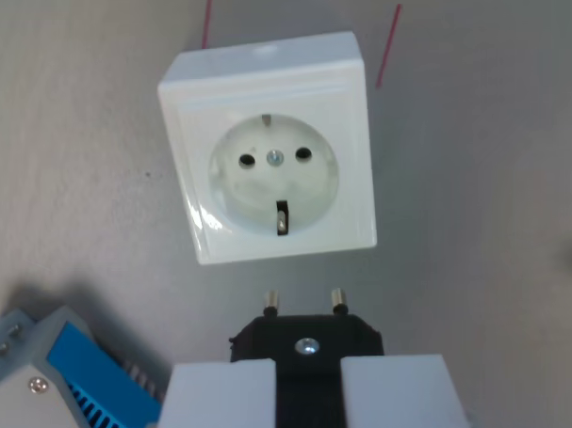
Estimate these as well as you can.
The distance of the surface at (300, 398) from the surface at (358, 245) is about 0.09 m.
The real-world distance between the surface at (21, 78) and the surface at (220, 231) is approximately 0.10 m.
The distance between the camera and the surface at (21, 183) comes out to 0.23 m.
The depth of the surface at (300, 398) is 0.10 m.
